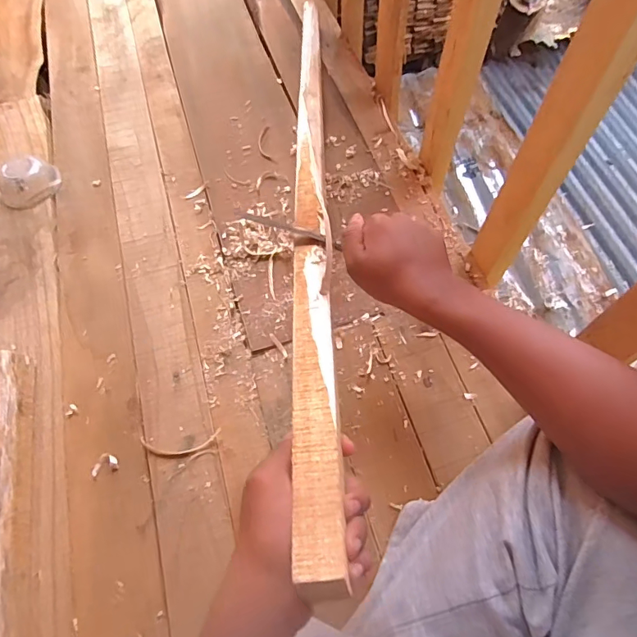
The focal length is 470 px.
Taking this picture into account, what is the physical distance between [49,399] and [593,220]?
54.94 inches

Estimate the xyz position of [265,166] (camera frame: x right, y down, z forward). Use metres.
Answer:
(-0.091, -0.261, 0.781)

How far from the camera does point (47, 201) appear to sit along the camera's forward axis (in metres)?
0.77

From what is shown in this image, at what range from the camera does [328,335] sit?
1.303ft

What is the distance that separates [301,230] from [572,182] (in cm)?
120.4

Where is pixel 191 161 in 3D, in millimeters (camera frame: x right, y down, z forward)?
(-224, -276, 806)

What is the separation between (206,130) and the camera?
83.6 cm

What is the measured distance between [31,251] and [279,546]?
2.142 feet

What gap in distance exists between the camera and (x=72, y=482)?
1.878ft

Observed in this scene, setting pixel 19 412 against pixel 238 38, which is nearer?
pixel 19 412

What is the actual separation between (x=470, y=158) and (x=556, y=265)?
1.246 feet

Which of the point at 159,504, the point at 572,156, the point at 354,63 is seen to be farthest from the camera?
the point at 354,63

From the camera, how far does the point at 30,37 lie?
97.5cm

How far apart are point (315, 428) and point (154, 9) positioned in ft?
3.58

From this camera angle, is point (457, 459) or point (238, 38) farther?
point (238, 38)

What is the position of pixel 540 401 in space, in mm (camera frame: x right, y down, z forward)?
(183, 68, 388)

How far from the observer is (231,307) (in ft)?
2.20

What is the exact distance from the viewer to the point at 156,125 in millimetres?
850

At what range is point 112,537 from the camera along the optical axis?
54.7 centimetres

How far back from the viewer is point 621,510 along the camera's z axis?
1.179ft

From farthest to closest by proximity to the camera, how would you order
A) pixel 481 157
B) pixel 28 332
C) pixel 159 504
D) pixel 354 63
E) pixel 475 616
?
pixel 481 157 > pixel 354 63 > pixel 28 332 > pixel 159 504 > pixel 475 616

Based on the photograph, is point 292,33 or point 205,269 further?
point 292,33

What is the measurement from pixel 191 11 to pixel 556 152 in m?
0.90
